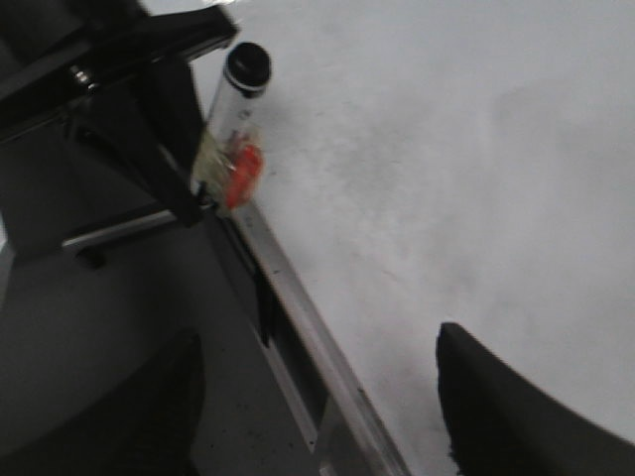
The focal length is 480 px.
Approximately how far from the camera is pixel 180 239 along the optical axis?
1310mm

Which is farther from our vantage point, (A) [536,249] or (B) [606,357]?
(A) [536,249]

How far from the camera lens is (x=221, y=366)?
45.67 inches

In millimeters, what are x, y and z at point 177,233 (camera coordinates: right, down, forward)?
(-391, 16, 1319)

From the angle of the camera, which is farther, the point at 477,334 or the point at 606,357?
the point at 477,334

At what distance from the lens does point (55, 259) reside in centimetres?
134.5

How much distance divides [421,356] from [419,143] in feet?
0.383

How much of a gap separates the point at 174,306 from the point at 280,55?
100.4 cm

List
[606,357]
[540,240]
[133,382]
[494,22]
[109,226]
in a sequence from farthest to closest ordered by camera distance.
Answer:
[109,226] → [494,22] → [540,240] → [606,357] → [133,382]

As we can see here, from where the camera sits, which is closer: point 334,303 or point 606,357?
point 606,357

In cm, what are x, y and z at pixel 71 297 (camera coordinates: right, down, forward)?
(-66.1, 18.4, 129.8)

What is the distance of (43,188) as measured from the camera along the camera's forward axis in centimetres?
141.7

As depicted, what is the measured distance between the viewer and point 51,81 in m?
0.199

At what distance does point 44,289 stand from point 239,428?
0.667 meters

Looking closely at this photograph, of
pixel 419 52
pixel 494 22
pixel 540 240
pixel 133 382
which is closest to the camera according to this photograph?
pixel 133 382

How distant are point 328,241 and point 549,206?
0.422ft

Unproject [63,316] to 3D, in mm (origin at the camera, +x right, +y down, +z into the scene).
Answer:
(-675, 233, 1280)

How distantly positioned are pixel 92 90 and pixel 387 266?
0.557 feet

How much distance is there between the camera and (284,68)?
0.352m

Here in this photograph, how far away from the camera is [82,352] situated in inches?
48.56

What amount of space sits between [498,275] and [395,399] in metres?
0.086

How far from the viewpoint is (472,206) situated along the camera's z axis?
0.818 feet

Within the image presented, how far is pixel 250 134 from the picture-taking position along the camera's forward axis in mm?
207
